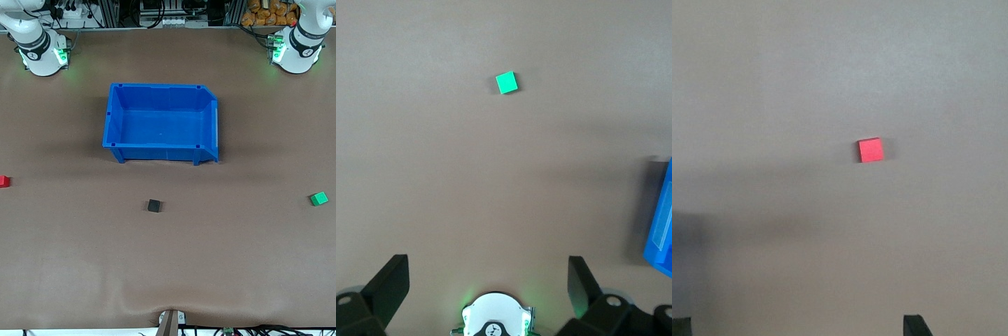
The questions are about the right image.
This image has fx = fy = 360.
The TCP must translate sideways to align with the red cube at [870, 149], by 9 cm to the right.
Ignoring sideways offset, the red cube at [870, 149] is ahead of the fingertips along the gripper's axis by 43 cm.
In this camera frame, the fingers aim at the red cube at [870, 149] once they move up.
